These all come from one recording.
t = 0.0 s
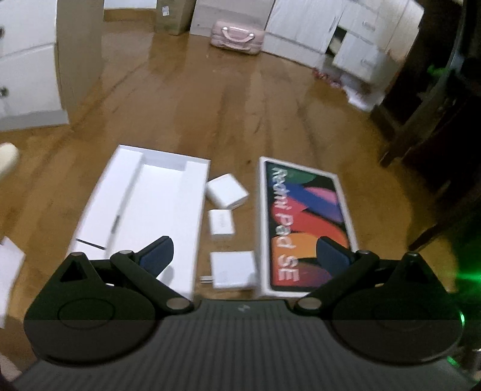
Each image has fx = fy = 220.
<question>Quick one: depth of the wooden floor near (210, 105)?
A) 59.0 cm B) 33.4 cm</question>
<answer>A</answer>
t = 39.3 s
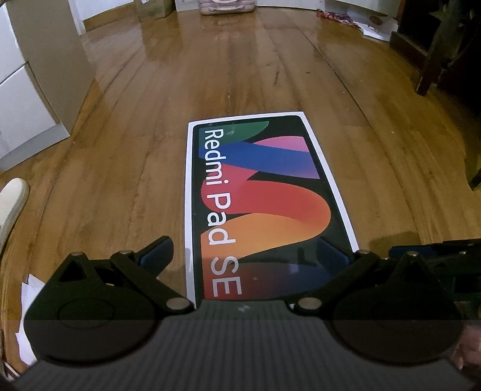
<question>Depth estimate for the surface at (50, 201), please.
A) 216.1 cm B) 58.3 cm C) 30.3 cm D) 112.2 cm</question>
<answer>C</answer>
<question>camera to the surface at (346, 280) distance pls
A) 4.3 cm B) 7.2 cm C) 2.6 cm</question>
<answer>B</answer>
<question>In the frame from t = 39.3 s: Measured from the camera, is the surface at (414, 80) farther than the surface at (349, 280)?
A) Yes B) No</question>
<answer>A</answer>
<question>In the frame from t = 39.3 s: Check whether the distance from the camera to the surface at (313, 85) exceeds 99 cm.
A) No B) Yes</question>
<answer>A</answer>
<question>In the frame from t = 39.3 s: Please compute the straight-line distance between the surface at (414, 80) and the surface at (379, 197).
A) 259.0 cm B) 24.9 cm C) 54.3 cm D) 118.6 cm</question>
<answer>C</answer>
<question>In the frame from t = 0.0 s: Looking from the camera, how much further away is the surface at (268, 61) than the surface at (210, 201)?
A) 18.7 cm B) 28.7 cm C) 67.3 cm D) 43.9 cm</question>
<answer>C</answer>
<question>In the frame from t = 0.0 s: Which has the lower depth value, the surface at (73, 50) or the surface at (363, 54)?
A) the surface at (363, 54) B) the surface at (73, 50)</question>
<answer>B</answer>
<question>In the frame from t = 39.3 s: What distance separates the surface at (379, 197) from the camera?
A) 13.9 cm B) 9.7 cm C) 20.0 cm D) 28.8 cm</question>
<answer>D</answer>
